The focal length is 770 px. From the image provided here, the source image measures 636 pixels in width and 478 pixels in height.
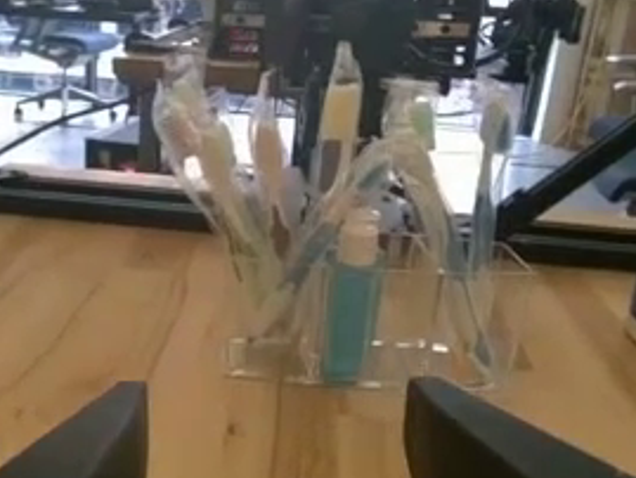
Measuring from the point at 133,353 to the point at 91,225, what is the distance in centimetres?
26.1

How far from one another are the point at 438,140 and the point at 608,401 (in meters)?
0.200

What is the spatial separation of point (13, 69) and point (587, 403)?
4.503 metres

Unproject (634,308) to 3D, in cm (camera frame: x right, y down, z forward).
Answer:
(22.5, 5.1, 58.4)

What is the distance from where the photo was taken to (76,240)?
0.669 m

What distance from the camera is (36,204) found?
715 mm

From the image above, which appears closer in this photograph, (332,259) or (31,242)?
(332,259)

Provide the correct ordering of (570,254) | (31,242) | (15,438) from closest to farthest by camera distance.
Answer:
(15,438), (31,242), (570,254)

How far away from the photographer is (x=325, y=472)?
38.9 cm

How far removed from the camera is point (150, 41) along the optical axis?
6.903ft

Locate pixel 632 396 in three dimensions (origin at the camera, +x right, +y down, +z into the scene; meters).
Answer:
(0.196, 0.100, 0.509)

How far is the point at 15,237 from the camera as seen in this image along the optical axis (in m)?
0.653

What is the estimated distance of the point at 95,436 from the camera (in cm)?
8.0

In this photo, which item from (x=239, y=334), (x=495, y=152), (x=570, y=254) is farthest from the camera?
(x=570, y=254)

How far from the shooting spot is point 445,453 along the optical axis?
0.094m

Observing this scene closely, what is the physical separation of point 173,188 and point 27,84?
4078 mm

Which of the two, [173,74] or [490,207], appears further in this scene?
[490,207]

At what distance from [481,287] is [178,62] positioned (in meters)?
0.223

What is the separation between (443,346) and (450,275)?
95 millimetres

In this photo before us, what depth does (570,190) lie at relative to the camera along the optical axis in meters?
0.707

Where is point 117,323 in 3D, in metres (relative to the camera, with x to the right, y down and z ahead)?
(-0.141, 0.059, 0.522)

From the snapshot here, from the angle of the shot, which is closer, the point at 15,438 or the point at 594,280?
the point at 15,438

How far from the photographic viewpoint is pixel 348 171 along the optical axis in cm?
40.7
